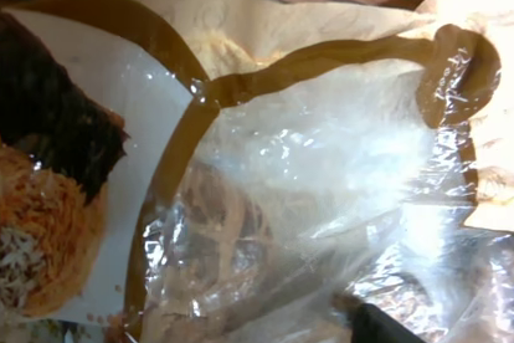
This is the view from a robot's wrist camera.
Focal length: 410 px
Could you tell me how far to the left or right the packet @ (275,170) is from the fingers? 0.017 metres right, approximately.
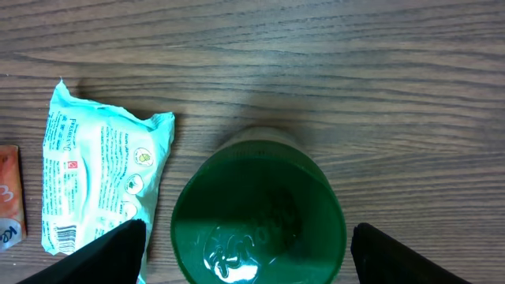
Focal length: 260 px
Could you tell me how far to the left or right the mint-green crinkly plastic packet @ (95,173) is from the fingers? 0.100 metres left, approximately.
